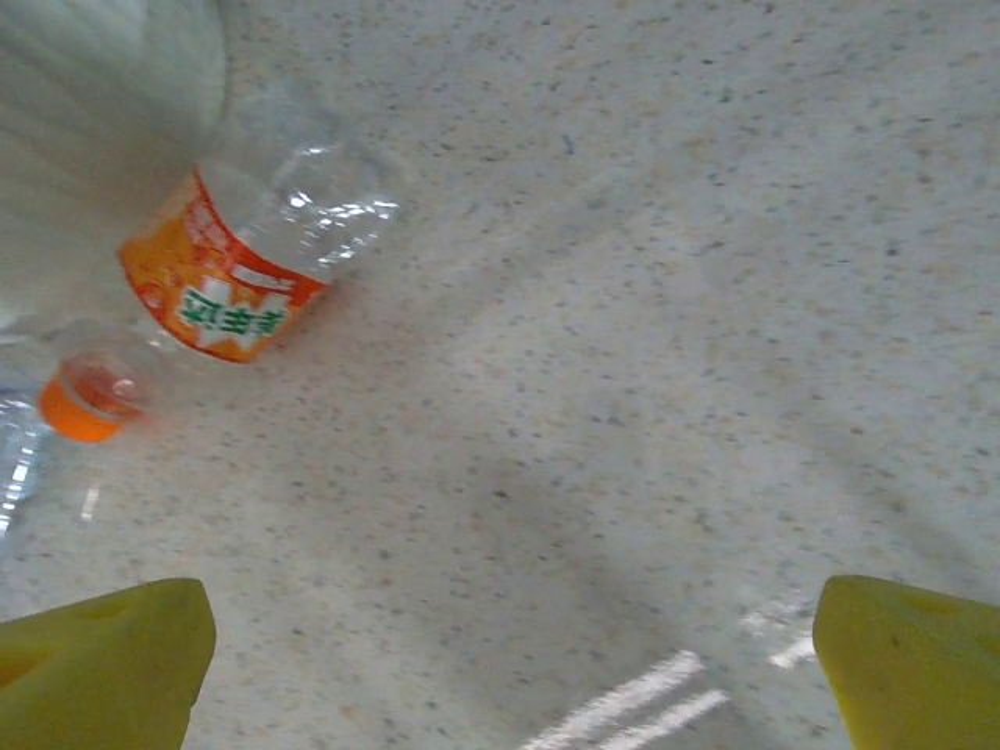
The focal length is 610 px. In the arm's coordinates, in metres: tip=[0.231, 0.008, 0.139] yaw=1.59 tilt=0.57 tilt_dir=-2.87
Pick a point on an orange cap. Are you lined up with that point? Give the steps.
Orange cap: pixel (86, 399)
Where the gripper would land: (566, 509)
Error right in the image: about -0.172 m
Error up in the image: about 0.040 m
Image right, in the arm's axes = (cos(yaw), sin(yaw)) = (cos(1.59), sin(1.59)) = (-0.019, 1.000)
Image up, in the arm's axes = (-sin(yaw), cos(yaw)) = (-1.000, -0.019)
Move = error right * image right + error up * image up = -0.172 * (-0.019, 1.000) + 0.040 * (-1.000, -0.019) = (-0.037, -0.173) m
Goal = tip + move = (0.231, 0.008) + (-0.037, -0.173) = (0.194, -0.165) m
Length of the move = sqrt((-0.037)^2 + (-0.173)^2) = 0.177 m
Lined up (within 0.02 m)? 0.177 >= 0.02, so no
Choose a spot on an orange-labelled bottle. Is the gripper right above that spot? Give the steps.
Orange-labelled bottle: pixel (235, 258)
Where the gripper would land: (566, 509)
Error right in the image: about -0.096 m
Error up in the image: about 0.081 m
Image right, in the arm's axes = (cos(yaw), sin(yaw)) = (cos(1.59), sin(1.59)) = (-0.019, 1.000)
Image up, in the arm's axes = (-sin(yaw), cos(yaw)) = (-1.000, -0.019)
Move = error right * image right + error up * image up = -0.096 * (-0.019, 1.000) + 0.081 * (-1.000, -0.019) = (-0.079, -0.098) m
Goal = tip + move = (0.231, 0.008) + (-0.079, -0.098) = (0.152, -0.090) m
Length of the move = sqrt((-0.079)^2 + (-0.098)^2) = 0.126 m
Lined up (within 0.02 m)? 0.126 >= 0.02, so no
